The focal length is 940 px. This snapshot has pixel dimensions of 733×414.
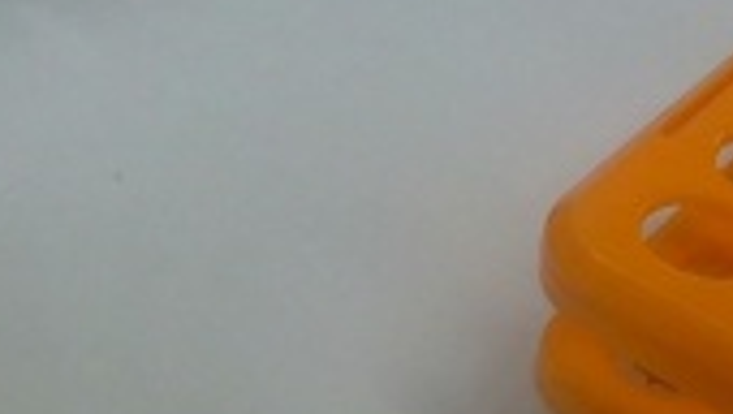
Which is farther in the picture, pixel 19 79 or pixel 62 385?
pixel 19 79

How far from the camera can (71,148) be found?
9.49 inches

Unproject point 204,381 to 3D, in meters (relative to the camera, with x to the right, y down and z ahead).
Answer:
(-0.033, 0.035, 0.185)

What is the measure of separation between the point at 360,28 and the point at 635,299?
161 mm

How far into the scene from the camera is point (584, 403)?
0.518 ft

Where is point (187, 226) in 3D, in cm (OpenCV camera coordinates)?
(-4.2, 0.5, 21.9)

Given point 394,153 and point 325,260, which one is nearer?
point 325,260

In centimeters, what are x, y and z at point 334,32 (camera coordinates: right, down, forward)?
(-1.0, -5.0, 27.9)

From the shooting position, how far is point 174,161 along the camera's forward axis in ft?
0.777

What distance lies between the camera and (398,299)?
20.2 cm

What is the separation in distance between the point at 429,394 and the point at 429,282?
3.0 centimetres

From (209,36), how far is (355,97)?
53 millimetres

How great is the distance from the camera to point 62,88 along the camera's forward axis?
0.261 metres

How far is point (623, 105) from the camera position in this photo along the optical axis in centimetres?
25.1

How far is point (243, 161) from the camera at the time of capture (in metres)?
0.237

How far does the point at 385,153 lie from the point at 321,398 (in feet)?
0.253

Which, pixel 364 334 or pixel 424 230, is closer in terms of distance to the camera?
pixel 364 334

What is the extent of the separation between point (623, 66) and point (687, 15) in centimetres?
3.4

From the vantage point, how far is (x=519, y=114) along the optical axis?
24.9 cm

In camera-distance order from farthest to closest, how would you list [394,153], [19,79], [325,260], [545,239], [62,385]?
[19,79]
[394,153]
[325,260]
[62,385]
[545,239]

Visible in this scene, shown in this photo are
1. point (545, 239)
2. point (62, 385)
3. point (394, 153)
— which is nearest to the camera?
point (545, 239)

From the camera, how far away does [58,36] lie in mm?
280

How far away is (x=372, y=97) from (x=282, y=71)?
0.093ft
